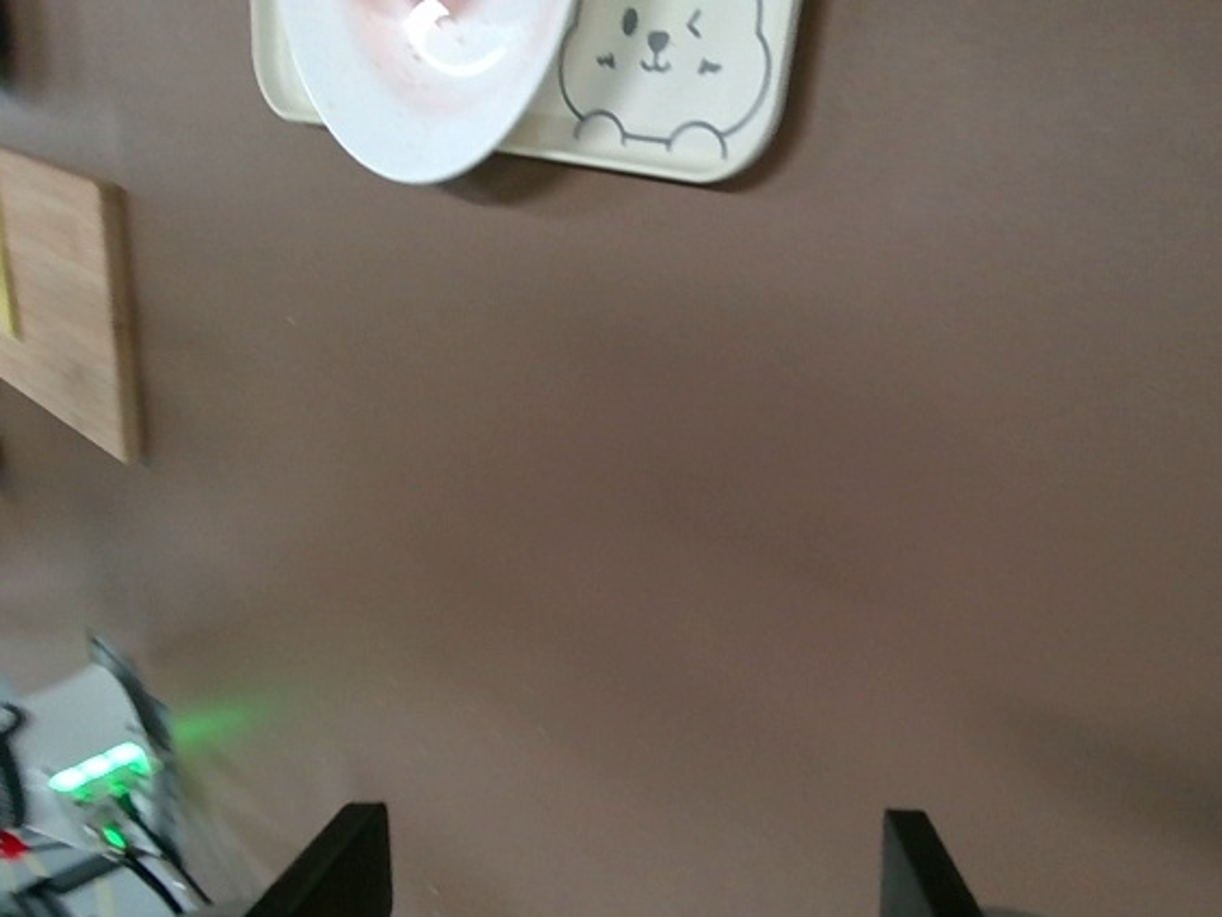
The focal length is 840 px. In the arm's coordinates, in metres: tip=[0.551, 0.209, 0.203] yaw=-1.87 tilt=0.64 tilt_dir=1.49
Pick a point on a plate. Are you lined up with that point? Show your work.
Plate: pixel (412, 100)
Going straight down, the gripper lands at: (977, 568)
Gap right in the picture: about -0.299 m
Gap up in the picture: about 0.208 m
Picture right, in the arm's axes = (cos(yaw), sin(yaw)) = (cos(-1.87), sin(-1.87)) = (-0.295, -0.956)
Picture up, in the arm's axes = (-sin(yaw), cos(yaw)) = (0.956, -0.295)
Move = gap right * picture right + gap up * picture up = -0.299 * (-0.295, -0.956) + 0.208 * (0.956, -0.295) = (0.287, 0.224) m
New position = tip + move = (0.551, 0.209) + (0.287, 0.224) = (0.838, 0.433) m
Distance to move = sqrt(0.287^2 + 0.224^2) = 0.364 m
Lined up (within 0.02 m)? 0.364 >= 0.02, so no
